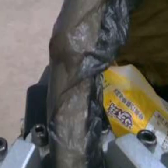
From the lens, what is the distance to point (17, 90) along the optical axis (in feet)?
2.000

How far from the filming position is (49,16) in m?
0.846

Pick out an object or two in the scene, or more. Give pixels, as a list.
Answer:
- yellow wrapper (131, 110)

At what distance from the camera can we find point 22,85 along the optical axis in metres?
0.620

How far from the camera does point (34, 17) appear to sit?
82.7 cm

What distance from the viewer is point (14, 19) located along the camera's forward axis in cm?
79.0

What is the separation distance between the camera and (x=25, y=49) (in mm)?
712

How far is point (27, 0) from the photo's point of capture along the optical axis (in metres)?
0.883
